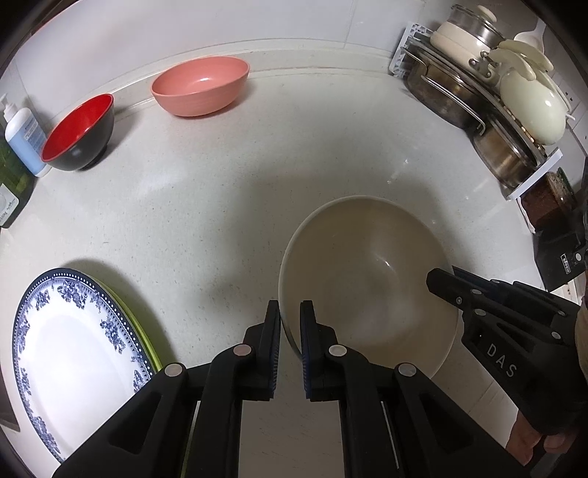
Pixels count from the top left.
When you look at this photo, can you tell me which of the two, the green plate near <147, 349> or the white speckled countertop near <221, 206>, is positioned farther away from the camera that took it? The white speckled countertop
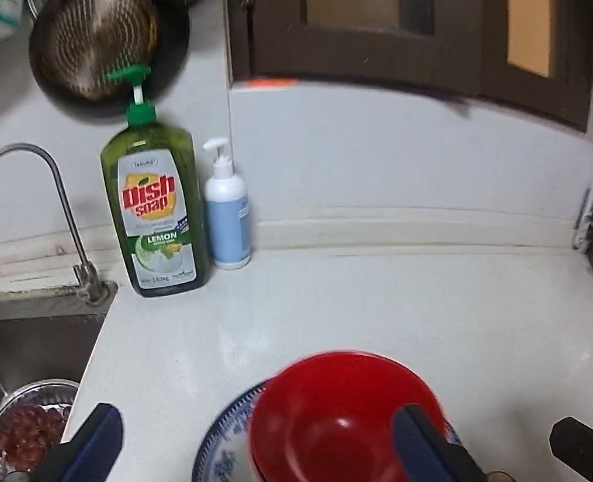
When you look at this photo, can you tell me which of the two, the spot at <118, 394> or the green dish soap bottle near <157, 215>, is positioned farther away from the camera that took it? The green dish soap bottle near <157, 215>
